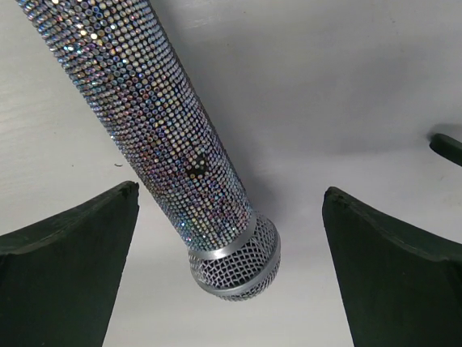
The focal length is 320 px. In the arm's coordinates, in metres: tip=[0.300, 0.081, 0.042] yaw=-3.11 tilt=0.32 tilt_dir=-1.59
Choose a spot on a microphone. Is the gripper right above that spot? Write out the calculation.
Microphone: pixel (88, 6)
Where the gripper would land: (228, 190)
Error right in the picture ≈ -0.048 m
Error up in the picture ≈ 0.079 m
Picture right, in the arm's axes = (cos(yaw), sin(yaw)) = (cos(-3.11), sin(-3.11)) = (-1.000, -0.032)
Picture up, in the arm's axes = (-sin(yaw), cos(yaw)) = (0.032, -1.000)
Move = error right × picture right + error up × picture up = -0.048 × (-1.000, -0.032) + 0.079 × (0.032, -1.000) = (0.051, -0.077) m
Goal = tip + move = (0.300, 0.081) + (0.051, -0.077) = (0.351, 0.004) m
Distance to move = √(0.051² + (-0.077)²) = 0.092 m
Lined up (within 0.02 m)? 0.092 ≥ 0.02, so no
